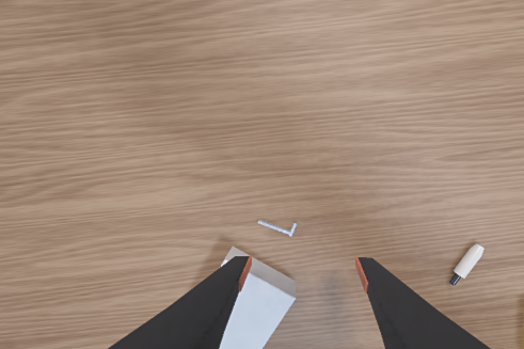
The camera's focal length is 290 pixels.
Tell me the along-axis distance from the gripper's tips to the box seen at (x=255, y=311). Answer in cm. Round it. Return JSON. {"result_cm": 7}
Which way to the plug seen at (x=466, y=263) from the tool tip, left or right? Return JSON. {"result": "right"}
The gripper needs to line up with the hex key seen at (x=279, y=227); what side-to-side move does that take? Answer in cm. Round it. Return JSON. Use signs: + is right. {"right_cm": -2}
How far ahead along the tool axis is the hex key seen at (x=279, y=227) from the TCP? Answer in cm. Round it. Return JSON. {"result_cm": 10}
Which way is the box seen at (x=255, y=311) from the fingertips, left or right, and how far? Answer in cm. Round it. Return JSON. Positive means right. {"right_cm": -4}
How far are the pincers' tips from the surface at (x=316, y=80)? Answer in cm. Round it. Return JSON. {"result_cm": 15}
